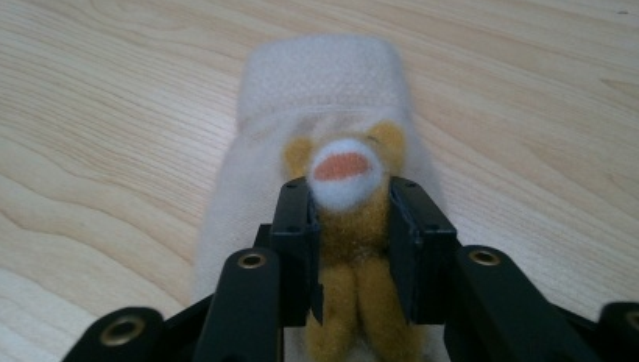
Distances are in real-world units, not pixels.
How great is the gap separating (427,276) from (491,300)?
18mm

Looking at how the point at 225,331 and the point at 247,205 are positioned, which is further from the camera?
the point at 247,205

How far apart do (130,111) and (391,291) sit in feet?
0.488

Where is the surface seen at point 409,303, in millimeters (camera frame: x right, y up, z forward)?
(20, -28, 77)

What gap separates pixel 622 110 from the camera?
0.157 m

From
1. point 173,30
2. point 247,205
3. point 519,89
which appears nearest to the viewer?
point 247,205

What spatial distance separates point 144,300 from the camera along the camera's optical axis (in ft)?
0.401

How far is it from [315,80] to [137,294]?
10.7 cm

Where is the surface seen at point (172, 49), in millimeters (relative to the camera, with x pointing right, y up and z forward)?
(-81, 72, 185)

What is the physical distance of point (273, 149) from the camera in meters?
0.125

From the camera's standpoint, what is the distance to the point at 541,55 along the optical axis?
0.175 m

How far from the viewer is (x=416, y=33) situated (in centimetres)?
18.6

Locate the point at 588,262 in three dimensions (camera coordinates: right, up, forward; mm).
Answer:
(100, -30, 124)

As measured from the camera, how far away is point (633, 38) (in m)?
0.179

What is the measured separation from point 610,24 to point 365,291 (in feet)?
0.687

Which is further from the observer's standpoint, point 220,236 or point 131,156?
point 131,156

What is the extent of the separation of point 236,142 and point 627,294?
0.519 ft

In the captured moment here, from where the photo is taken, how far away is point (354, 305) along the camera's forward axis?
90 mm

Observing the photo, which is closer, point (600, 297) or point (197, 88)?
point (600, 297)

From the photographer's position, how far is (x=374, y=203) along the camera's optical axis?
9.3cm

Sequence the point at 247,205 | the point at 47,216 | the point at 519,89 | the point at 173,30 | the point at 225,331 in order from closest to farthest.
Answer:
1. the point at 225,331
2. the point at 247,205
3. the point at 47,216
4. the point at 519,89
5. the point at 173,30

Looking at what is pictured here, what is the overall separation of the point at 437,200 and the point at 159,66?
0.155 m

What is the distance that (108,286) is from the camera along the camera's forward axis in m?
0.125
